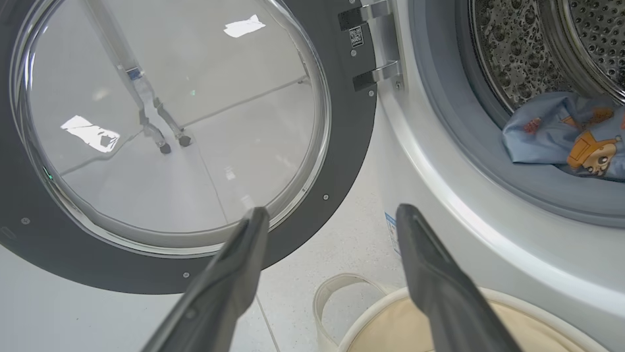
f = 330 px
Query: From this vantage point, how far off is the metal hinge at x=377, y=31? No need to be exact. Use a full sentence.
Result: From the look of it, the metal hinge at x=377, y=31 is 40 cm from the camera.
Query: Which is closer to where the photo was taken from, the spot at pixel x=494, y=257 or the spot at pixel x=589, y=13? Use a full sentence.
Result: In this photo, of the spot at pixel x=494, y=257 and the spot at pixel x=589, y=13, the one closer to the camera is the spot at pixel x=494, y=257.
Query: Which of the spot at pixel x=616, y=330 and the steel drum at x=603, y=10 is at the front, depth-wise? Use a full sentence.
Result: Between the spot at pixel x=616, y=330 and the steel drum at x=603, y=10, the lens is nearest to the spot at pixel x=616, y=330.
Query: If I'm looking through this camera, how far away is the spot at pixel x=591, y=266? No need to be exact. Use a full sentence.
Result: Relative to the camera, the spot at pixel x=591, y=266 sits at a depth of 28 cm.
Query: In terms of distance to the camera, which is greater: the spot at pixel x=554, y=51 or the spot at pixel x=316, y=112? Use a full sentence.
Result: Comparing how far the spot at pixel x=554, y=51 and the spot at pixel x=316, y=112 are from the camera, the farther is the spot at pixel x=554, y=51.
